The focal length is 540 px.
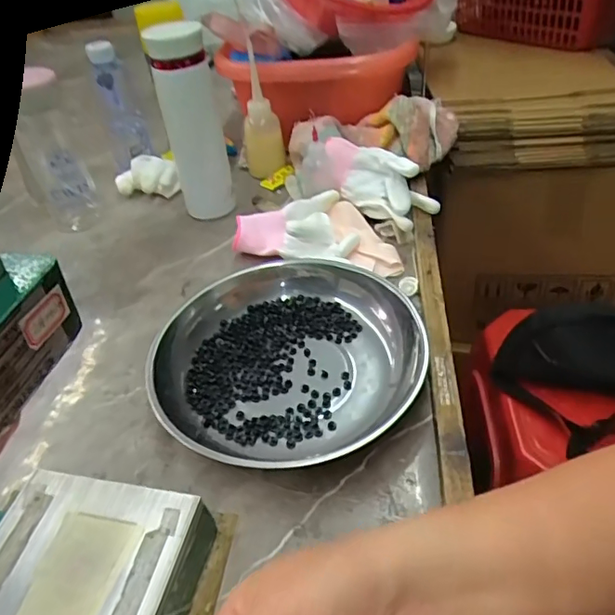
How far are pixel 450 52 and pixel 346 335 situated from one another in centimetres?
53.7

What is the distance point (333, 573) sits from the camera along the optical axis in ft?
0.73

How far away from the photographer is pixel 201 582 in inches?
13.66

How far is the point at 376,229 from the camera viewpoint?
617 millimetres

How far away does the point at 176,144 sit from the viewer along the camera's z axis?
24.63 inches

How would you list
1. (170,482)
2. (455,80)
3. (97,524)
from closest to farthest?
(97,524)
(170,482)
(455,80)

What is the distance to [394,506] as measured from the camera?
37.3 centimetres

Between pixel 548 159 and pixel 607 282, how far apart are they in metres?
0.24

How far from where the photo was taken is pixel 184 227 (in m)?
0.67

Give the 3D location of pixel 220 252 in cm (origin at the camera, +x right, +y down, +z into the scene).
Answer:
(-9.9, -6.3, 60.8)

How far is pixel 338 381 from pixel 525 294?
0.48m

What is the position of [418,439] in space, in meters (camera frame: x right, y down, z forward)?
(0.085, 0.101, 0.408)

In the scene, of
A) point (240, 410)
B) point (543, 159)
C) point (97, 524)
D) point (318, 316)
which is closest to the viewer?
point (97, 524)

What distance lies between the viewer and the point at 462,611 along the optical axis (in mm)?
239

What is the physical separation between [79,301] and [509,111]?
0.56 m

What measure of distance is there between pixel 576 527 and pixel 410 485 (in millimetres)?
140

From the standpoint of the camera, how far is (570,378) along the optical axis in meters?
0.62

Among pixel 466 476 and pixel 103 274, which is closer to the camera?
pixel 466 476

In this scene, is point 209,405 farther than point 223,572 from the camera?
Yes

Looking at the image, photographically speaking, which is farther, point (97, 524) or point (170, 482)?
point (170, 482)

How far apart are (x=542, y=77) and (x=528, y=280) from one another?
0.28 meters

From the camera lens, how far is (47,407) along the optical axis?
1.533ft

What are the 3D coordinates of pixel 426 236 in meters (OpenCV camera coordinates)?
(0.124, -0.074, 0.557)
